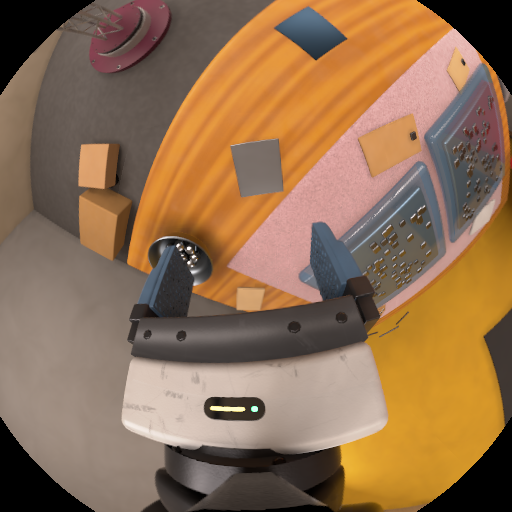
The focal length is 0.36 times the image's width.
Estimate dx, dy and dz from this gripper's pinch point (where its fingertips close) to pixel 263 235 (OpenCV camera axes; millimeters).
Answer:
(23, -42, 253)

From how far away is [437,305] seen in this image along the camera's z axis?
2.571 feet

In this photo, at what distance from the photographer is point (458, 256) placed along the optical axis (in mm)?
494

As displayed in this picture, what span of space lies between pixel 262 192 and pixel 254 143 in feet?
0.30

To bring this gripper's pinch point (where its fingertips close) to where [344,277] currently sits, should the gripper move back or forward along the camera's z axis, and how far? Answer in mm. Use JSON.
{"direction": "back", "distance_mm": 52}

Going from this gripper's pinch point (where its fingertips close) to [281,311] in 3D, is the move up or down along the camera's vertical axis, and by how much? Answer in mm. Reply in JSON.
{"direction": "down", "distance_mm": 22}

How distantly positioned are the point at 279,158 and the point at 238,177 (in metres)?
0.08

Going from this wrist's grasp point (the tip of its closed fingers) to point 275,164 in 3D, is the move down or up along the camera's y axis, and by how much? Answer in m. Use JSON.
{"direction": "up", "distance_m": 0.154}

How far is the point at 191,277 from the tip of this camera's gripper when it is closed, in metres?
0.05

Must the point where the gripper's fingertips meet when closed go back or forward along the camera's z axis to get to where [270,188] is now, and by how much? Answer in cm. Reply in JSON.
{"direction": "forward", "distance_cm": 18.2}

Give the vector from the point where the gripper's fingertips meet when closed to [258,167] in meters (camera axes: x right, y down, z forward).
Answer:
(0.012, -0.149, 0.154)

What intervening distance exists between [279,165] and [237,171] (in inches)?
2.87

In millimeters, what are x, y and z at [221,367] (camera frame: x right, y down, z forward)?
(-11, 37, 52)

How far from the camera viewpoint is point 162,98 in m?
0.64

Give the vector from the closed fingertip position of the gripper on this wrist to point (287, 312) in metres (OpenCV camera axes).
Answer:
(0.019, 0.022, -0.067)

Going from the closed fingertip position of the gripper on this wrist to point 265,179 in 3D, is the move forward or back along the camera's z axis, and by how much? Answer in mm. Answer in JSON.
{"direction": "forward", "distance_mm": 170}

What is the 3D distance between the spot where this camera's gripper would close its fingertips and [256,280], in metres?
0.37

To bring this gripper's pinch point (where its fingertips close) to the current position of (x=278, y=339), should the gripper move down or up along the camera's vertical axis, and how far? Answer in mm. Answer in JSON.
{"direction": "down", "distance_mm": 30}

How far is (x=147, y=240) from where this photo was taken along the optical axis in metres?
0.38

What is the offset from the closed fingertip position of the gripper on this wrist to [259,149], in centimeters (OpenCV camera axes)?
(1.3, -17.3, 13.3)
